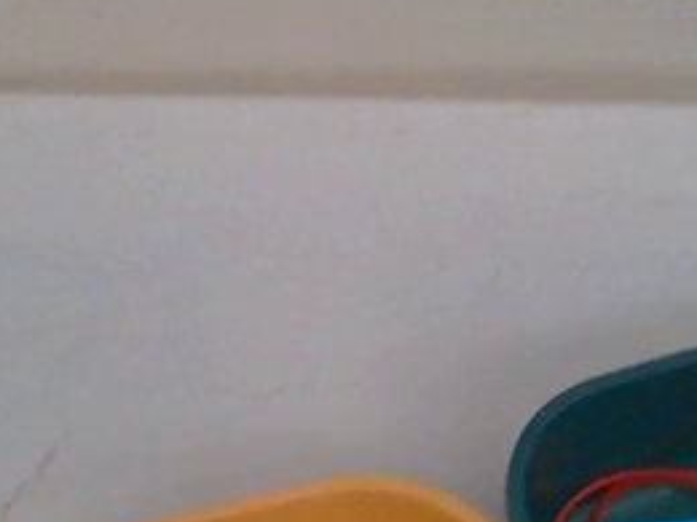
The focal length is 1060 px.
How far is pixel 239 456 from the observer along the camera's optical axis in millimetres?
404

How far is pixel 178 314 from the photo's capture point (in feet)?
1.49

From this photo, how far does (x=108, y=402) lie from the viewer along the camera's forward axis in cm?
42.3

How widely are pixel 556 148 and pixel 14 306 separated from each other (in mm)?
267

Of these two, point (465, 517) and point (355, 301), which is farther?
point (355, 301)

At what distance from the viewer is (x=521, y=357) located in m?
0.44

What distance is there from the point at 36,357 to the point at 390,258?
160mm

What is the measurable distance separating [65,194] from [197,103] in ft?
0.29

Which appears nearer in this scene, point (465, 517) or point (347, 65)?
point (465, 517)

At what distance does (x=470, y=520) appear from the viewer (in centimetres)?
31.4

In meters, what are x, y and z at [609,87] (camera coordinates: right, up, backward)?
(0.133, 0.088, -0.556)

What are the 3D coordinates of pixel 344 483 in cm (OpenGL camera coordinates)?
(-0.1, -6.9, -32.3)

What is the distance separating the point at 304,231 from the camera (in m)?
0.49

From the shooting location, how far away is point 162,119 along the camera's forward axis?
0.54 m

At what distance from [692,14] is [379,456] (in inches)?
10.74

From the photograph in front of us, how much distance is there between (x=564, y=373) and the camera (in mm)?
432

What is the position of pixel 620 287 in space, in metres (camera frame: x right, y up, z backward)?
(0.117, -0.012, -0.464)

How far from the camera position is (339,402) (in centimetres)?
42.3

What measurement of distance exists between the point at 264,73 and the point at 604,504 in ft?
0.95

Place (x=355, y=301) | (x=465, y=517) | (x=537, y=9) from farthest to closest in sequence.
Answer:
1. (x=537, y=9)
2. (x=355, y=301)
3. (x=465, y=517)

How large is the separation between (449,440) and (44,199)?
0.754 ft

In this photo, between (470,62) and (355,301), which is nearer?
(355,301)

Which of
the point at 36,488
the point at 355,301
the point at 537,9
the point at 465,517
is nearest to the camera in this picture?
the point at 465,517
